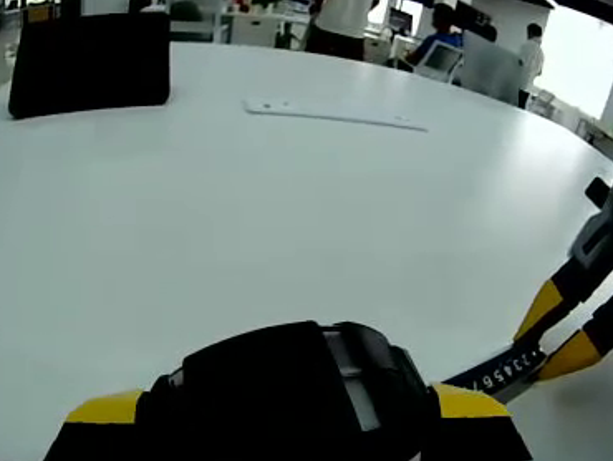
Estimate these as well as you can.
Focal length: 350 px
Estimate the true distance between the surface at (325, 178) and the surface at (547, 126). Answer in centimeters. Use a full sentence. The straight-line distance between the surface at (325, 178) and the surface at (547, 126) is 103.2 cm.
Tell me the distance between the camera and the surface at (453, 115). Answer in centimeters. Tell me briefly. The surface at (453, 115) is at a depth of 64.0 cm.
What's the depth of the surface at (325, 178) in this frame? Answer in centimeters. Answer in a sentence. The camera's distance to the surface at (325, 178) comes out to 31.8 cm.
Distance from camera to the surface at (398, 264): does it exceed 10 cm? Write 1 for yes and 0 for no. 1
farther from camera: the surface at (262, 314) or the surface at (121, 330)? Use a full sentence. Between the surface at (262, 314) and the surface at (121, 330), the greater distance from the camera belongs to the surface at (262, 314).
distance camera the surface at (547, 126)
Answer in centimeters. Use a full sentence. The surface at (547, 126) appears at a camera distance of 92.9 cm.
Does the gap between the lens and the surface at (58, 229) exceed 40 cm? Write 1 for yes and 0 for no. 0
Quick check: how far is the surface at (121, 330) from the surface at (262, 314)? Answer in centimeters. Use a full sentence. Between the surface at (121, 330) and the surface at (262, 314), the distance is 7.6 cm.
